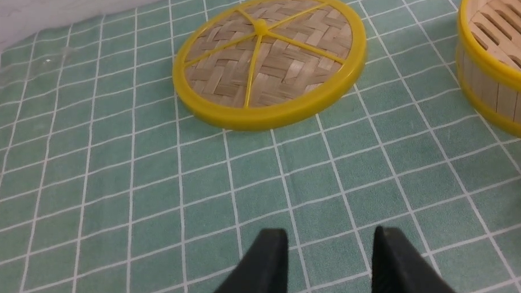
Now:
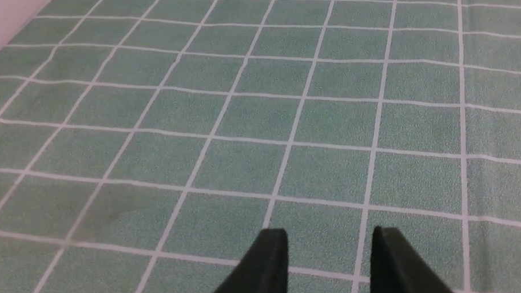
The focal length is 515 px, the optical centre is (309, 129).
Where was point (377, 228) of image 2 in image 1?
on the gripper
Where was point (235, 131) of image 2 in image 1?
out of view
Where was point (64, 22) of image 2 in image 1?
out of view
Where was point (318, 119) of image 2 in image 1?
out of view
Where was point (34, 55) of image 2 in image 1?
out of view
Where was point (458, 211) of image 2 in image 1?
out of view
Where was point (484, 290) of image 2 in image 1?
out of view
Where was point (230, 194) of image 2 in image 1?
out of view
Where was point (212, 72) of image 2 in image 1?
out of view
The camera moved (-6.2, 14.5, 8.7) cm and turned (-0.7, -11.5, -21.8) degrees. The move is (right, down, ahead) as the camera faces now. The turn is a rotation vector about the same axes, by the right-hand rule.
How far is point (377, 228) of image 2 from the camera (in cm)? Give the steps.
Same point in image 1: it moves with the camera, so can't triangulate
Depth ≈ 11.9 cm
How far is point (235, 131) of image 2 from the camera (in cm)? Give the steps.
Same point in image 1: out of view, so can't triangulate
Depth ≈ 32.8 cm
